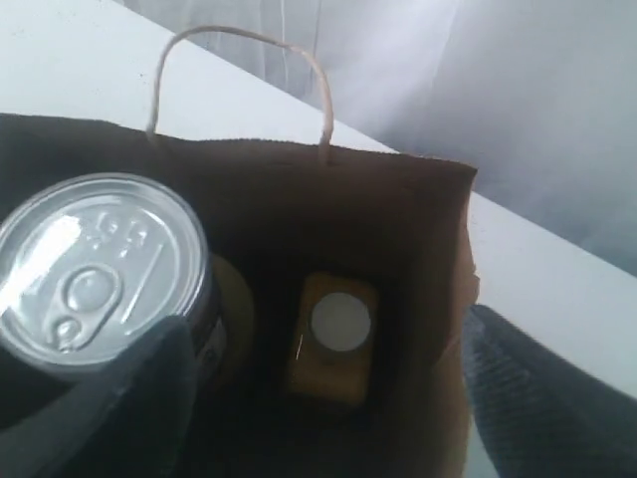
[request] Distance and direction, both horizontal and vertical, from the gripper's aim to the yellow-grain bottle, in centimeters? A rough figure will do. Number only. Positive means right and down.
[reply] [0, 12]
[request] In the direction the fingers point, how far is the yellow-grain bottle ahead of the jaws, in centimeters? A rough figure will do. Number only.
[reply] 14
